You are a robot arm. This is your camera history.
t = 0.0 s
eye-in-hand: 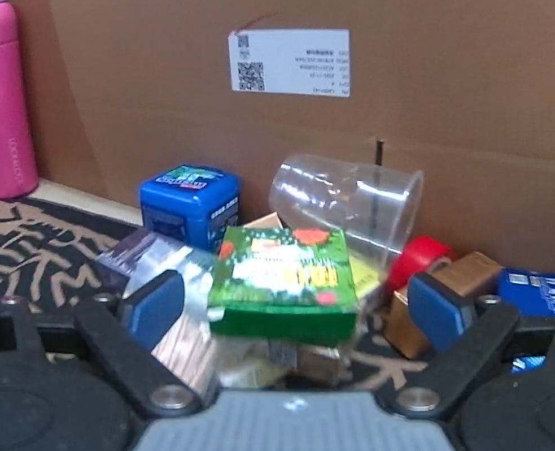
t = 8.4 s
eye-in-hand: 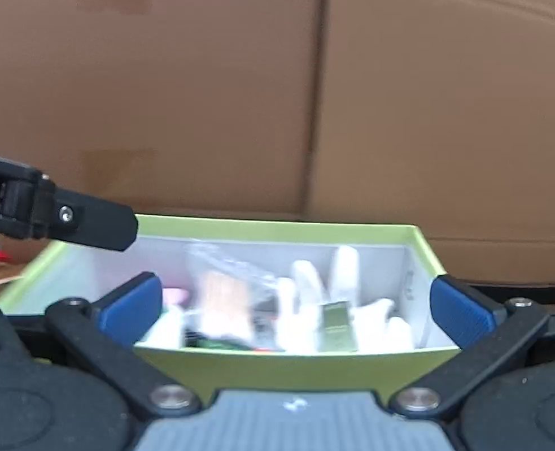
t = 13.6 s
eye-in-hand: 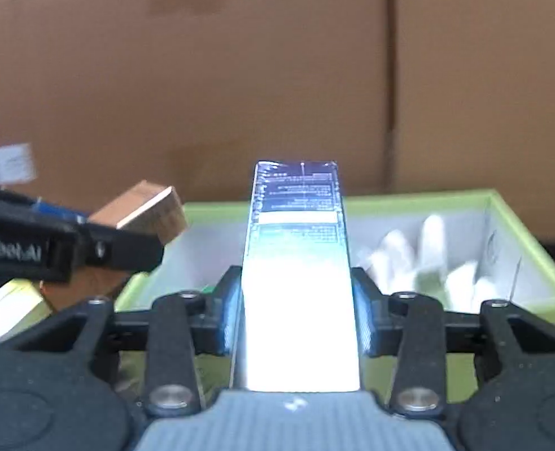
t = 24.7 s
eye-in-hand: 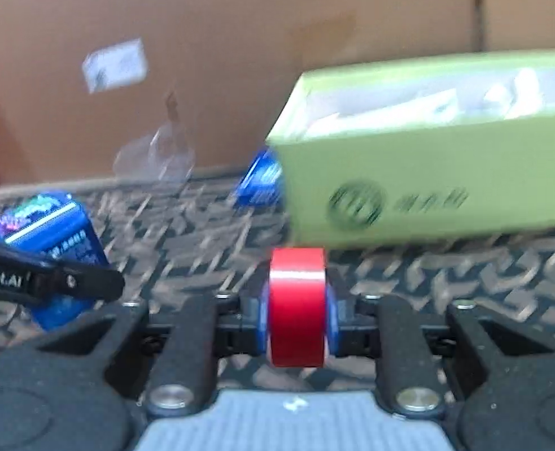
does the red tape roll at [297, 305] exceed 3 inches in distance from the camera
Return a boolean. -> true
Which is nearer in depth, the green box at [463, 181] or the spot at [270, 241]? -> the green box at [463, 181]
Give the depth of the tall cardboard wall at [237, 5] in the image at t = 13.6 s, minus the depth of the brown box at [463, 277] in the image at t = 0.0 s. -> 3.0 inches
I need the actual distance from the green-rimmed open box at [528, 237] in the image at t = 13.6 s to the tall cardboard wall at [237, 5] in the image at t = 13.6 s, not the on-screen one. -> 11.2 inches
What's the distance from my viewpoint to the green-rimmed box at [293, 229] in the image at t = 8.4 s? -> 12.3 inches
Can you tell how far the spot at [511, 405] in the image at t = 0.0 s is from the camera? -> 2.1 inches
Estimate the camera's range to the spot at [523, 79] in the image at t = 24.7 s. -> 13.0 inches
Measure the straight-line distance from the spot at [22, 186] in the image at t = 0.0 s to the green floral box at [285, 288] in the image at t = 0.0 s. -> 13.1 inches
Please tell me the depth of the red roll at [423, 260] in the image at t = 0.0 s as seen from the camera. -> 8.8 inches
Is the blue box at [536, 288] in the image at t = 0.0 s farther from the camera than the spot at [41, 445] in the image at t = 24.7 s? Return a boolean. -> true
